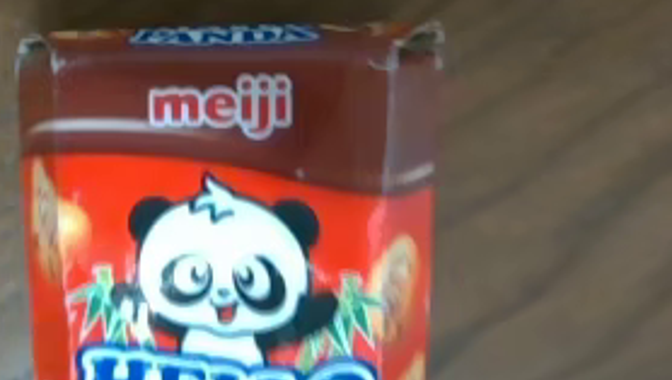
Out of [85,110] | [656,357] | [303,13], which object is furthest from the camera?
[656,357]

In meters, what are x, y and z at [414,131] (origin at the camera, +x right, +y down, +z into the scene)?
(0.013, -0.010, 0.136)

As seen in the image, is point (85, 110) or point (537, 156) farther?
point (537, 156)

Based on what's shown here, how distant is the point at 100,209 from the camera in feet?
0.425

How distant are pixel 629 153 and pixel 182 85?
0.336ft

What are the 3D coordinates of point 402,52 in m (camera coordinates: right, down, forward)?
(0.010, -0.022, 0.130)

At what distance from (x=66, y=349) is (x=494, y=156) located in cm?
9.8

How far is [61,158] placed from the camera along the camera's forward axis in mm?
129

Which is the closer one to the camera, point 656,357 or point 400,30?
point 400,30

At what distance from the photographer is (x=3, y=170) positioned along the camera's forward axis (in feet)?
0.543

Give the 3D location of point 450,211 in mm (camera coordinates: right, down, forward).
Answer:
(24, 5, 177)

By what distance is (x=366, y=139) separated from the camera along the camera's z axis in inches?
5.08

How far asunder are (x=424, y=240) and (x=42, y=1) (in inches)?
3.66

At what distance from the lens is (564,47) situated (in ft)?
0.567

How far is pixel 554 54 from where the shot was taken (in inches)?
6.81

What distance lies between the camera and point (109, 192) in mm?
129

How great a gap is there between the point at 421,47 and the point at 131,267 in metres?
0.061

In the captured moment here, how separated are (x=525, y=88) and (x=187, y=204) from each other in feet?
0.269

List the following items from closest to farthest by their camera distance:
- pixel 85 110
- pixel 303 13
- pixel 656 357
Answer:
1. pixel 85 110
2. pixel 303 13
3. pixel 656 357

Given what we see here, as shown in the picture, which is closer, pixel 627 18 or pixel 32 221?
pixel 32 221

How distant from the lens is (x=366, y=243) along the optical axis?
0.132m

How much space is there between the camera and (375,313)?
135mm

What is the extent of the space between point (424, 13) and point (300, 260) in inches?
2.59
